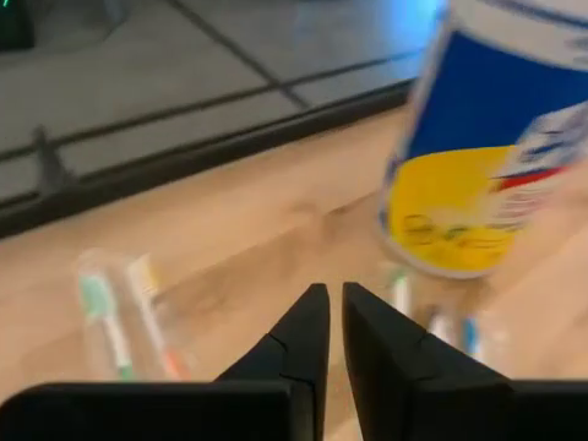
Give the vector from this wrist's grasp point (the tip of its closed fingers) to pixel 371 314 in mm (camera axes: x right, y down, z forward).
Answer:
(4, 0, -26)

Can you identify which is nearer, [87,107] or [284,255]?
[284,255]

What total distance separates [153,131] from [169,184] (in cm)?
167.0

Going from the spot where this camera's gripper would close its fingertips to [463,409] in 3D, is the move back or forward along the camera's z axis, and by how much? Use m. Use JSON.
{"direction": "back", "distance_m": 0.065}

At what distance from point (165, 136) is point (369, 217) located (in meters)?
1.690

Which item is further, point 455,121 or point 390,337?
point 455,121

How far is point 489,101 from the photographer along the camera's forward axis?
200 mm

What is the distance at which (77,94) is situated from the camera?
2.027 metres

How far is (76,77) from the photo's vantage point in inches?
84.41

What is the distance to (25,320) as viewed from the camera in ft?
0.785

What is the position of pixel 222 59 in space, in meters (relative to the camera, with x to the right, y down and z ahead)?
(-0.444, -1.000, 2.474)

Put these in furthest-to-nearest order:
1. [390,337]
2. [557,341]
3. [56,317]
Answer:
[557,341], [56,317], [390,337]

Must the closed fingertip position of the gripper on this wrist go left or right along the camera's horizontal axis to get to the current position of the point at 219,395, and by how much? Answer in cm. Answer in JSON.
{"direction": "left", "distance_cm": 1.9}

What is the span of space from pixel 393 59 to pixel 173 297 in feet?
9.313

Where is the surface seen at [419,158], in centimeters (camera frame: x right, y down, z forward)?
(7.9, -3.9, 24.8)

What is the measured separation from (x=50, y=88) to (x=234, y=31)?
1.302 metres

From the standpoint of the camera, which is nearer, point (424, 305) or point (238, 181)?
point (424, 305)

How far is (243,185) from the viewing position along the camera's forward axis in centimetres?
34.5

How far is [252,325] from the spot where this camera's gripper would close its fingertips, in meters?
0.155

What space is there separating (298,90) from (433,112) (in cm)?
215.5

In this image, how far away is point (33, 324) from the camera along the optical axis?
239mm

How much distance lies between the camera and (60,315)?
244 millimetres

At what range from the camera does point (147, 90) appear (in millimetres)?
2124

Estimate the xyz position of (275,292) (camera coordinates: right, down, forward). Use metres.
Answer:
(-0.013, 0.049, 0.271)

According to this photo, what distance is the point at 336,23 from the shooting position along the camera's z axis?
309.9 cm

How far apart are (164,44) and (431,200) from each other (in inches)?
106.71

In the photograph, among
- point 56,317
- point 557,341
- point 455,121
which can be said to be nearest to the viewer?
point 455,121
